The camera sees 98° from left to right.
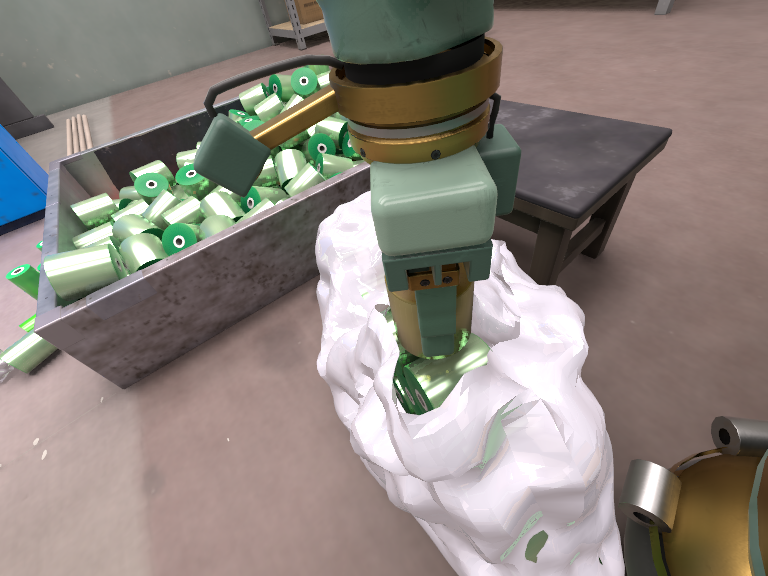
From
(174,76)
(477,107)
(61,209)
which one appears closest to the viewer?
(477,107)

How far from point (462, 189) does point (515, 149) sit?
5.0cm

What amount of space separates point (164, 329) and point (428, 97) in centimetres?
50.2

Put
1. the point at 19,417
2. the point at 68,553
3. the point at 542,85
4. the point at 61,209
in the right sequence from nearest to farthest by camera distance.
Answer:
the point at 68,553
the point at 19,417
the point at 61,209
the point at 542,85

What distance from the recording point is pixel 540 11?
177.9 cm

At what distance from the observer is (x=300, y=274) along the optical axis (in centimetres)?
56.7

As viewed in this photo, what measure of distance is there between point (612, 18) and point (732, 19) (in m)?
0.42

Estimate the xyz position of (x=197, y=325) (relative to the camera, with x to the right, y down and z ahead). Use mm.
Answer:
(-281, 57, 501)

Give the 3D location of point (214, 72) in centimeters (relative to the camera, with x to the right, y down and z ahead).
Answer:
(-100.6, -127.9, 196.9)

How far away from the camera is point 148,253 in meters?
0.51

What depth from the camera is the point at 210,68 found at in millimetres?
2073

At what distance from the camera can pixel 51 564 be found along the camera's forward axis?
0.35 metres

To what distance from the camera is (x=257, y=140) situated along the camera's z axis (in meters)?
0.14

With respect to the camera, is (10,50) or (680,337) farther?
(10,50)

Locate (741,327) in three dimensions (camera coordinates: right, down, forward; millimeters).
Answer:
(442, 49, 411)

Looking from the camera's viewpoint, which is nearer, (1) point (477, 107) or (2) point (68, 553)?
(1) point (477, 107)

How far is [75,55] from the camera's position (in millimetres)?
1792

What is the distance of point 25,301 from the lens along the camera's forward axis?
0.67 metres

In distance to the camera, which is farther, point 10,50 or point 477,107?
point 10,50

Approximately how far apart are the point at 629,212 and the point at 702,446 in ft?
1.32

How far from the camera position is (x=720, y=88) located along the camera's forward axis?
0.86m

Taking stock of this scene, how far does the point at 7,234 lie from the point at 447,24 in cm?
130.5

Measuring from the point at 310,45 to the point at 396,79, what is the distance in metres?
2.50
